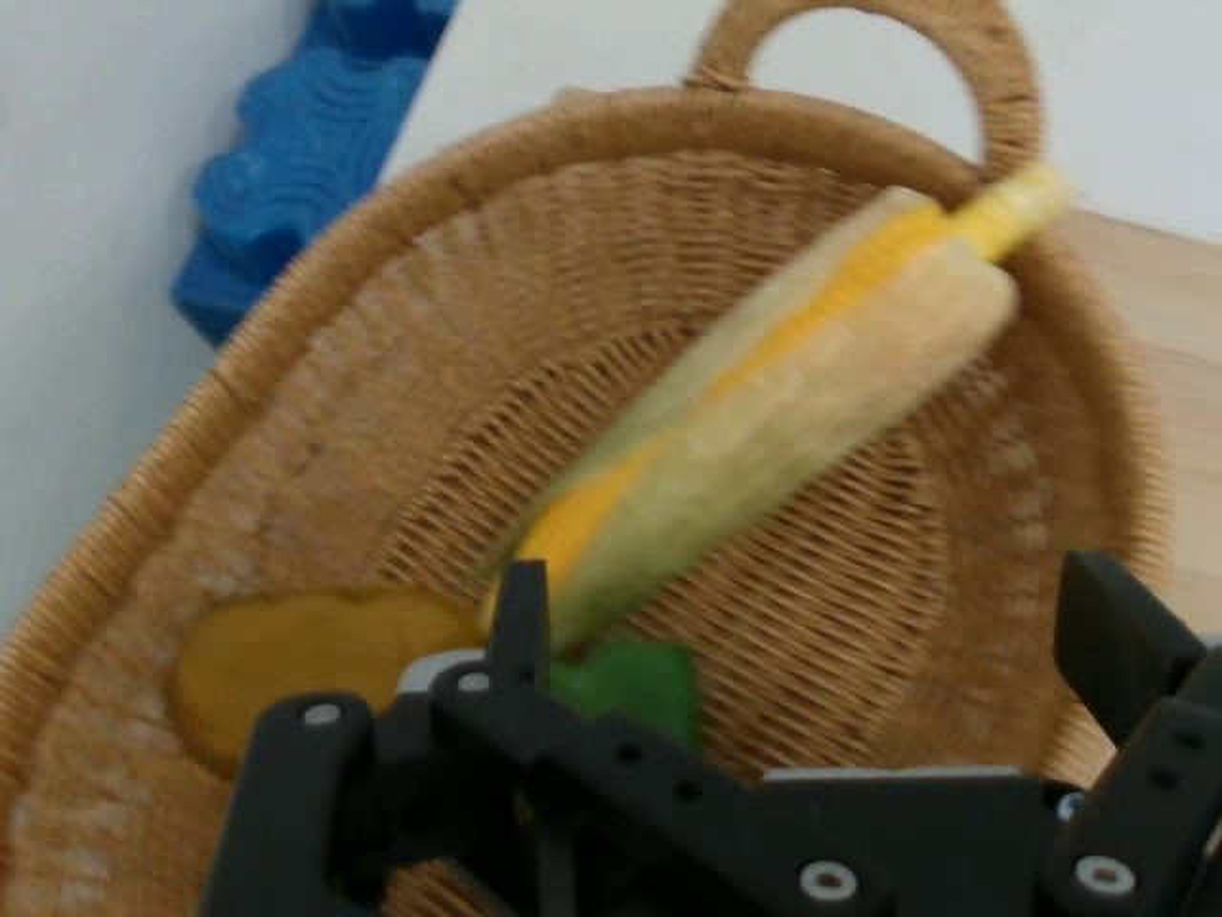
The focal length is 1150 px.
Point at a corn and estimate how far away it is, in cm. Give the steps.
Location: (800, 402)
Edge pixels: (729, 313), (842, 460)
Span in the image = sqrt((842 - 729)**2 + (460 - 313)**2) = 185 px
Real span ~ 5.2 cm
Depth = focal length * real span / span in the image = 1150 * 5.2 / 185 = 32.3 cm
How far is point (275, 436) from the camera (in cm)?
36.7
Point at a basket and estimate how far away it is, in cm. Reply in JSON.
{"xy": [476, 174], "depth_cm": 36.9}
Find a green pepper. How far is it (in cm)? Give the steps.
Location: (629, 682)
Edge pixels: (572, 661), (697, 701)
Span in the image = sqrt((697 - 572)**2 + (701 - 661)**2) = 131 px
Real span ~ 3.5 cm
Depth = focal length * real span / span in the image = 1150 * 3.5 / 131 = 30.7 cm
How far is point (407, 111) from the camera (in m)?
0.570
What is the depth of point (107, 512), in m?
0.330
